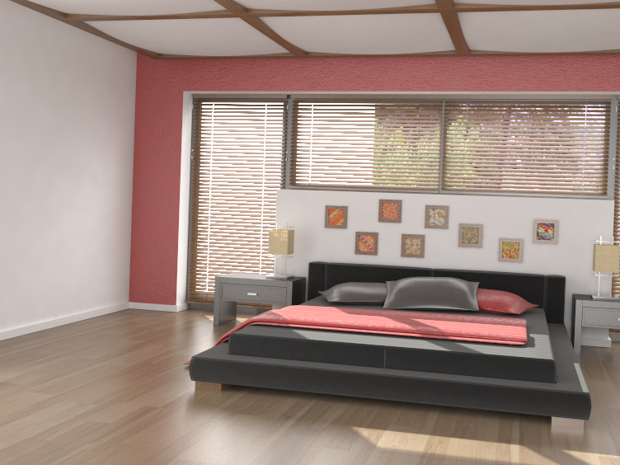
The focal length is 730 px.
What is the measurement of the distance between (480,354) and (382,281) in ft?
7.57

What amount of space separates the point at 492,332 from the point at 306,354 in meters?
1.12

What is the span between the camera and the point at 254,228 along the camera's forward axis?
7031 mm

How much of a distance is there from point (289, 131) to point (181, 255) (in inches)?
62.6

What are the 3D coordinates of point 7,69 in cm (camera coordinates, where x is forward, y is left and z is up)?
(541, 219, 118)

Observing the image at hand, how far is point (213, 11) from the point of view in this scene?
5046 mm

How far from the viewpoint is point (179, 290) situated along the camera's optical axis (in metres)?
7.12

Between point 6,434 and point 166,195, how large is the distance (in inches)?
153

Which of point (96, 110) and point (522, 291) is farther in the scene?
point (96, 110)

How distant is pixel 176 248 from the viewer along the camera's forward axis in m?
7.05

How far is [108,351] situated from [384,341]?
2099mm

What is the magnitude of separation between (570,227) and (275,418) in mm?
3353

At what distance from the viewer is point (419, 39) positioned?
5.42 meters

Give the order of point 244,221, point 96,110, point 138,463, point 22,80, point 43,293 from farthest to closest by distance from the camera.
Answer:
point 244,221 > point 96,110 > point 43,293 > point 22,80 > point 138,463

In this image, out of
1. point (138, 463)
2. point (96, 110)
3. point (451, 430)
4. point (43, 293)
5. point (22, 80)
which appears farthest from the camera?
point (96, 110)

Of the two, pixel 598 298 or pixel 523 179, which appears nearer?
pixel 598 298

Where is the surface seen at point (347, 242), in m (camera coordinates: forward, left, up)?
(6.47, -0.33, -0.09)

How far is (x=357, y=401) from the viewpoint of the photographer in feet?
13.4

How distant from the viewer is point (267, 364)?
13.5 ft

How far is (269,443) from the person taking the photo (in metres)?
3.34

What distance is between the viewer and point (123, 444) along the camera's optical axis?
129 inches

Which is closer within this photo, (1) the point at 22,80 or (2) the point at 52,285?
(1) the point at 22,80

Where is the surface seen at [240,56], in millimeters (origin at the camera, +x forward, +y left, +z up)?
(6493, 616, 1562)
